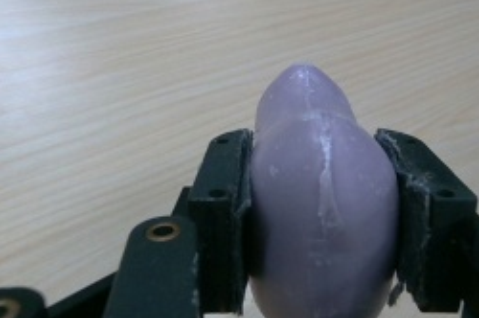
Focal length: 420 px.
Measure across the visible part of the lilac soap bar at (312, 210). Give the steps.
Real size ≈ 2.7 cm
Endpoints: (254, 208), (396, 215)
Size in the image = sqrt((396 - 254)^2 + (215 - 208)^2) = 142 px
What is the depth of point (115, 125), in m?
0.280
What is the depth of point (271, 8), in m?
0.416
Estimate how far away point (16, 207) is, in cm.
22.8
